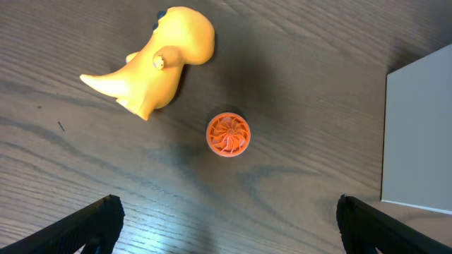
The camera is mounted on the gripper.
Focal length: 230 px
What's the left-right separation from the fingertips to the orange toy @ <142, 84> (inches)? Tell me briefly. 3.3 inches to the left or so.
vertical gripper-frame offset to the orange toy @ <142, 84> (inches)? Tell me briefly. 0.4 inches up.
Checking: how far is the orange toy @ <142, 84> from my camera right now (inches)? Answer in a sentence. That's 8.8 inches.
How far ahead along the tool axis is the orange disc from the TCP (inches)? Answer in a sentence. I'd say 6.2 inches.
